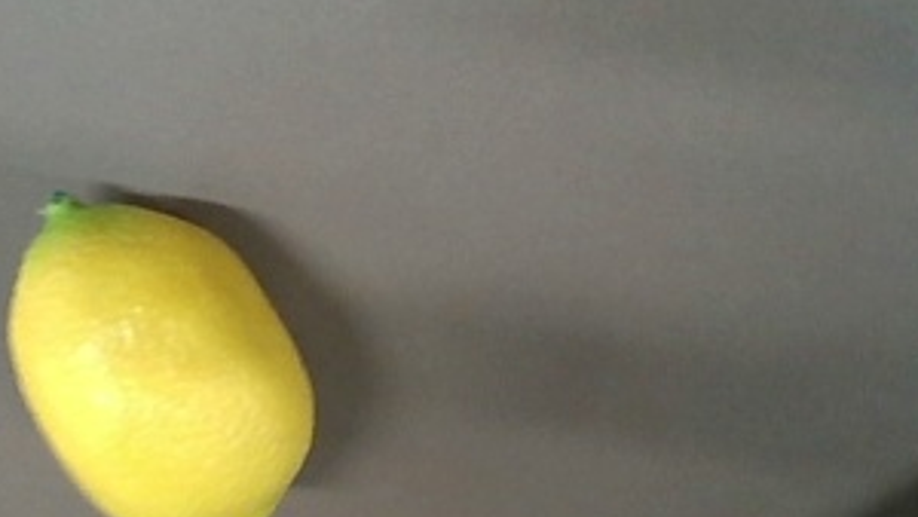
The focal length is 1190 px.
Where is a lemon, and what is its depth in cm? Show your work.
Location: (160, 374)
Endpoints: (44, 434), (267, 294)
Size in the image = √((267 - 44)² + (434 - 294)²) = 263 px
Real size ≈ 6.1 cm
Distance = focal length · real size / size in the image = 1190 · 6.1 / 263 = 27.6 cm
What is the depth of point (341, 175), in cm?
30.3
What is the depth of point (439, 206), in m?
0.30
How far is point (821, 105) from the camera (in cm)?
28.7
